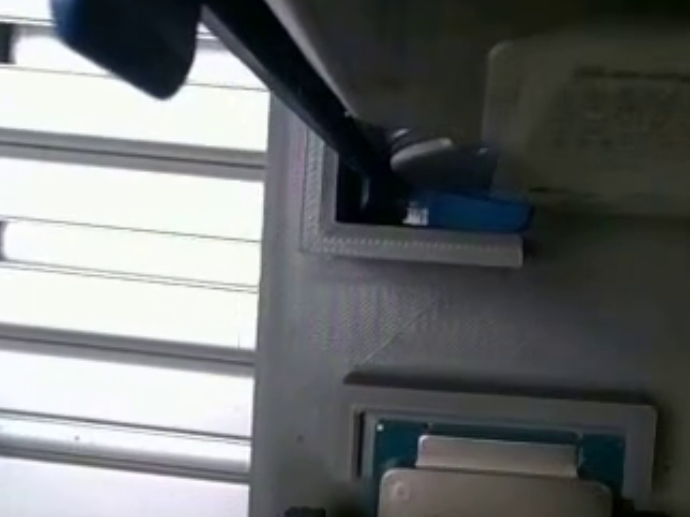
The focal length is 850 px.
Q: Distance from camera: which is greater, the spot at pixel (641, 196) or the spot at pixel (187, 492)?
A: spot at pixel (187, 492)
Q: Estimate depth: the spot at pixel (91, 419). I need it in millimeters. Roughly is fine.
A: 177
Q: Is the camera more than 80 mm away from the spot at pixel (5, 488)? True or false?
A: True
